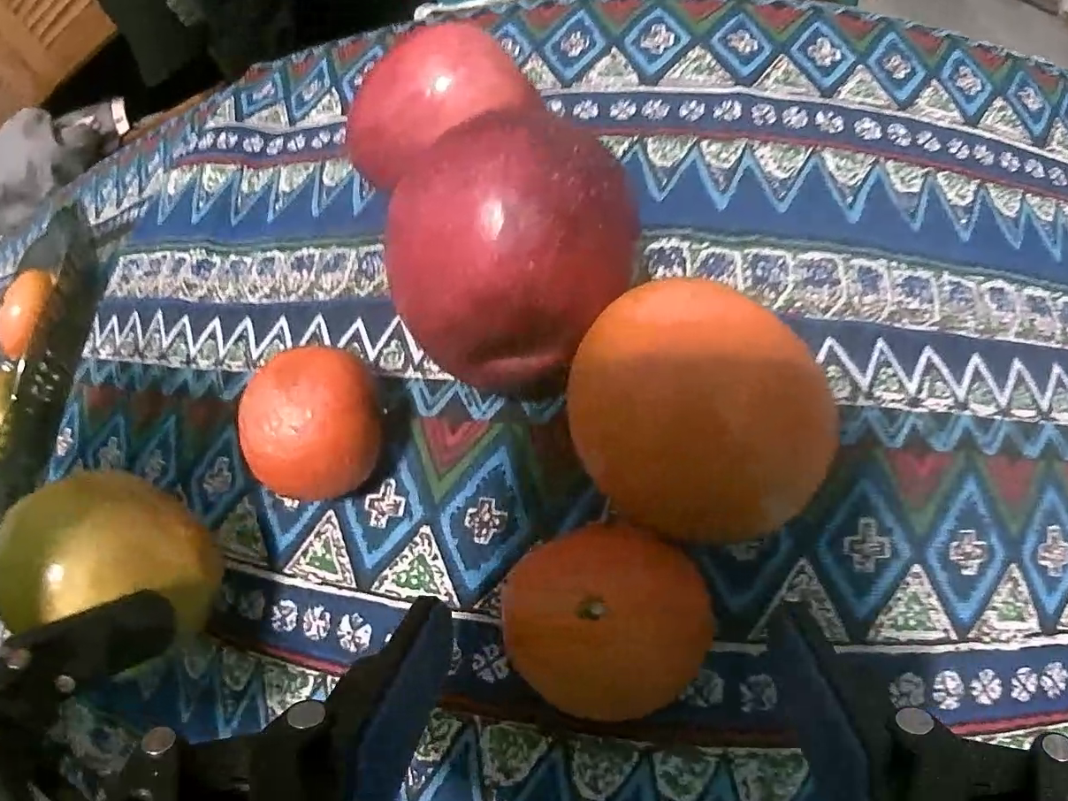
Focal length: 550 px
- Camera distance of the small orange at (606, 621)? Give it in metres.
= 0.10
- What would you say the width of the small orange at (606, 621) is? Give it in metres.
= 0.04
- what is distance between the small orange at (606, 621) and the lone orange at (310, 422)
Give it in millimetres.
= 91
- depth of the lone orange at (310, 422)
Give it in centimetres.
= 13
